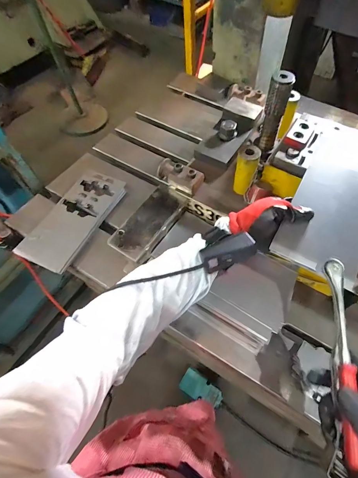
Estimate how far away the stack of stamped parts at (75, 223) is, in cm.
63.6
